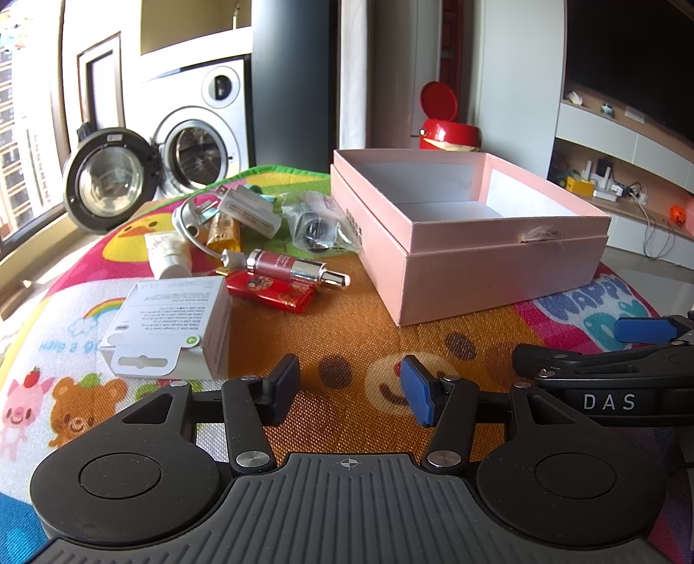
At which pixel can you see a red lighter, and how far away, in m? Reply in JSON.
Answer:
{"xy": [271, 293], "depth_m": 0.208}

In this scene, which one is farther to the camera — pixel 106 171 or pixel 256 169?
pixel 106 171

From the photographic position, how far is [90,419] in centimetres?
12.4

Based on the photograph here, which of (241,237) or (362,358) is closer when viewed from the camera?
(362,358)

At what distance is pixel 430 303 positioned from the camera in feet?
0.631

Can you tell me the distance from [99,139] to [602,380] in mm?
1637

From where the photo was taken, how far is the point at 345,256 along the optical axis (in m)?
0.269

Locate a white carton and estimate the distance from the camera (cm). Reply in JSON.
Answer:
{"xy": [167, 332], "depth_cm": 15.1}

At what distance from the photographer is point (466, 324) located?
20.0cm

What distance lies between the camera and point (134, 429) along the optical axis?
0.203ft

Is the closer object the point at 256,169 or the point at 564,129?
the point at 256,169

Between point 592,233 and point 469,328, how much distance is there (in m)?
0.135

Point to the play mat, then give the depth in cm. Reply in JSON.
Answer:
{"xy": [347, 334], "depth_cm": 19.3}

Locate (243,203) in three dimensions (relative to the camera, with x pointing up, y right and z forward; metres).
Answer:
(0.074, -0.094, 0.274)

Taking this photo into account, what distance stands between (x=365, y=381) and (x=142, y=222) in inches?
13.03

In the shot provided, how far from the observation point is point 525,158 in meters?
1.401

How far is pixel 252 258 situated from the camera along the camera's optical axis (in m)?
0.228

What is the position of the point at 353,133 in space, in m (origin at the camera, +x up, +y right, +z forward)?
(0.570, 0.020, 1.121)

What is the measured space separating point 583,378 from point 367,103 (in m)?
1.182

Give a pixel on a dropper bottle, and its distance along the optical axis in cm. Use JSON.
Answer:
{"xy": [295, 269], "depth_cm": 21.7}

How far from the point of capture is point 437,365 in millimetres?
173
